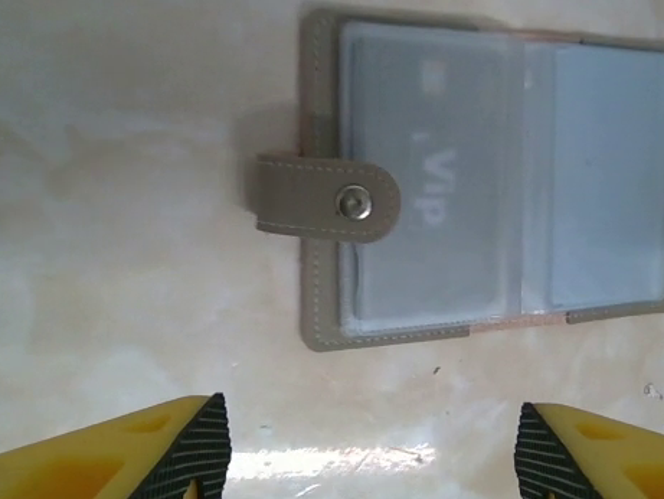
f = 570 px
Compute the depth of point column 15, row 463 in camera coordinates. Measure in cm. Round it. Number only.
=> 7
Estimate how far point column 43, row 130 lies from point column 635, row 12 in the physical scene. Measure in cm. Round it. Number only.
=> 21
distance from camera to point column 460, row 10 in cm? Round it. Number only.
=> 18
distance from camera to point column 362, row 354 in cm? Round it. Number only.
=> 19
